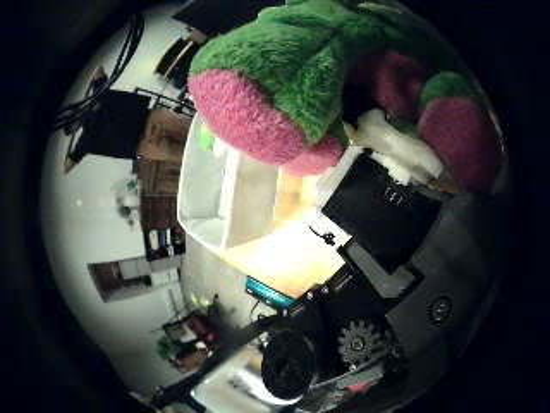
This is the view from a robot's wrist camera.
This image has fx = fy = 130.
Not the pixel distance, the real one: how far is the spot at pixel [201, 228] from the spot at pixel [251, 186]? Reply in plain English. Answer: It's about 19.9 centimetres.
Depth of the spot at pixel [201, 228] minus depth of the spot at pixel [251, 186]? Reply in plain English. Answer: Around 7.5 centimetres deeper.
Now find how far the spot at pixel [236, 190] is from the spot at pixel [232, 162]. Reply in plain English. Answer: I'd say 25.3 centimetres.
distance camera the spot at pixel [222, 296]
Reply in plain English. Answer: 173.1 centimetres or so.
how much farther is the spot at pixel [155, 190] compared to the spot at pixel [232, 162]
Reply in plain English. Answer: The spot at pixel [155, 190] is farther by 115.3 centimetres.
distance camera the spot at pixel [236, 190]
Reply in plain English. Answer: Estimated at 21.8 centimetres.
